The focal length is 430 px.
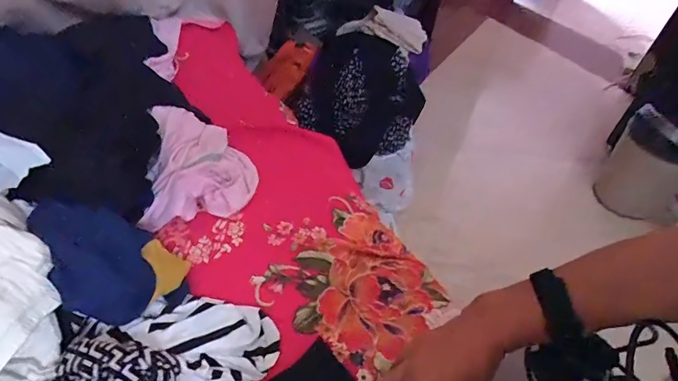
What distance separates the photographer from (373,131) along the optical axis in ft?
3.79

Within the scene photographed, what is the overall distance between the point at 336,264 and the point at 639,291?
0.35m

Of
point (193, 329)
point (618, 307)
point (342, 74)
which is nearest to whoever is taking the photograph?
point (618, 307)

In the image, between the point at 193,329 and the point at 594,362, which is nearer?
the point at 594,362

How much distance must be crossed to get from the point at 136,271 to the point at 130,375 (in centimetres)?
13.1

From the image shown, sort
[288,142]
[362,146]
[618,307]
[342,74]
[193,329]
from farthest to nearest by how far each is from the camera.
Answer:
[362,146]
[342,74]
[288,142]
[193,329]
[618,307]

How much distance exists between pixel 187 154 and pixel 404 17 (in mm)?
966

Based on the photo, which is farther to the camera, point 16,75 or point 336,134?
point 336,134

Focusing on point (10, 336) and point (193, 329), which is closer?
point (10, 336)

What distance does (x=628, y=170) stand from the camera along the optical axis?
138.6 cm

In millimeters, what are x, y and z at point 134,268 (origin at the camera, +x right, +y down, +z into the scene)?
(-241, 92, 506)

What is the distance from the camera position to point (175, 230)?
0.61 metres

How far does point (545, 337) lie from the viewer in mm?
400

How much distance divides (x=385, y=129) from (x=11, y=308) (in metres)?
0.90

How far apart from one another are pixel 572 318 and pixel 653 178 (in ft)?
4.17

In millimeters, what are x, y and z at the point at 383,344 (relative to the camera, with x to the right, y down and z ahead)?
(55, 191, 532)

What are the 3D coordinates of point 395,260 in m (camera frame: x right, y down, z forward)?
(0.082, 0.102, 0.625)

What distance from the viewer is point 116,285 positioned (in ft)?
1.61

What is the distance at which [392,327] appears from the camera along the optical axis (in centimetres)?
54.9

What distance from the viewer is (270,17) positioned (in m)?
1.09

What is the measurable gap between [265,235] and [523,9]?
89.50 inches

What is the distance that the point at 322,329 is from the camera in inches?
21.07

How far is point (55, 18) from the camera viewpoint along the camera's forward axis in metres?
0.79
